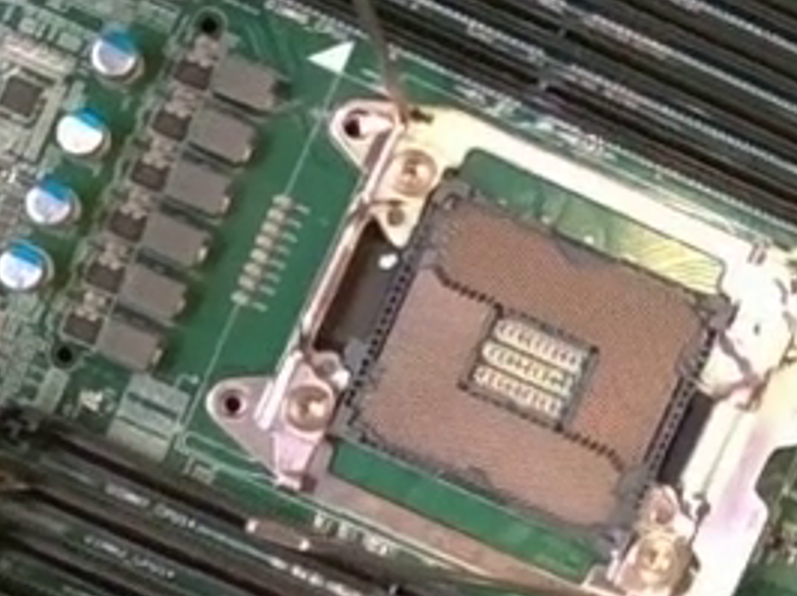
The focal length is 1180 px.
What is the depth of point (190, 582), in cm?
22.0
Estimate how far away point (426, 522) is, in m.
0.219
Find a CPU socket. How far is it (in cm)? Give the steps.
Position in the image: (531, 345)
Edge pixels: (446, 557), (616, 177)
Span in pixels = sqrt((616 - 446)^2 + (557 - 177)^2) = 416 px
True span ≈ 7.7 cm
Depth = focal length * true span / span in pixels = 1180 * 7.7 / 416 = 21.8 cm
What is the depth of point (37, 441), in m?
0.213
